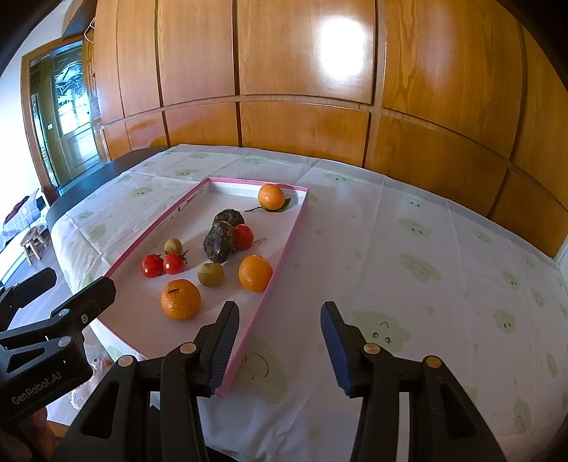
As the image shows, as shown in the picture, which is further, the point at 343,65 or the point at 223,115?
the point at 223,115

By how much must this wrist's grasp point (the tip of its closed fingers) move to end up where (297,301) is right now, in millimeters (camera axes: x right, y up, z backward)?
(17, -18, -87)

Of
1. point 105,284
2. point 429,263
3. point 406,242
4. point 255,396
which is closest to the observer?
point 105,284

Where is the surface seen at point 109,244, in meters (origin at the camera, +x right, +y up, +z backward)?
(-0.284, 0.007, -0.283)

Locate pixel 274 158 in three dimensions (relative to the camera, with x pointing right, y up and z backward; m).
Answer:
(-0.013, 0.221, -0.506)

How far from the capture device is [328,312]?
4.10 inches

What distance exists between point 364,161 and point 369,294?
394mm

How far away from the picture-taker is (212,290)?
8.74 inches

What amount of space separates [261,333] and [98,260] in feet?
0.93

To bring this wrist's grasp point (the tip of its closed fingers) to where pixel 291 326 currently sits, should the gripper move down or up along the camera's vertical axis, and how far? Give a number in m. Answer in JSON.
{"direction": "down", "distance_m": 0.036}

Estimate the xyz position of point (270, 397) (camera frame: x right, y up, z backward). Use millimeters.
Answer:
(-8, -119, -146)

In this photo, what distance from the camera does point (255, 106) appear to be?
1.679ft

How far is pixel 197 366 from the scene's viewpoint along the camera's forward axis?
2.73 inches

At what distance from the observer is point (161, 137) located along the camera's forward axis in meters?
0.74

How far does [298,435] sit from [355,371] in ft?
0.37

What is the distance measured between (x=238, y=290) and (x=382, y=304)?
156 mm

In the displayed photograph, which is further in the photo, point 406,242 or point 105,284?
point 406,242

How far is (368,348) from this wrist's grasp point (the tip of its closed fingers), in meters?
0.06

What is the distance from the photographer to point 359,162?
1.628ft

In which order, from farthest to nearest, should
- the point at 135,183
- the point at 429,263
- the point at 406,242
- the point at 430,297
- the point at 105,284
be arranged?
the point at 135,183, the point at 406,242, the point at 429,263, the point at 430,297, the point at 105,284

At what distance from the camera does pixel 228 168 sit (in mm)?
463

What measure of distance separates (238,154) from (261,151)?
0.06m

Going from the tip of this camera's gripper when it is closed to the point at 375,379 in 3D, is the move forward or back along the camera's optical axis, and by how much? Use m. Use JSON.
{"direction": "back", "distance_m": 0.070}

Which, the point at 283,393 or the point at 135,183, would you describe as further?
the point at 135,183

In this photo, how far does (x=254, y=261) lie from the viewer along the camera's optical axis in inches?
8.31

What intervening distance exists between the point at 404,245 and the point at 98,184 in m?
0.85

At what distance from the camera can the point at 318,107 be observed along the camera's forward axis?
450 mm
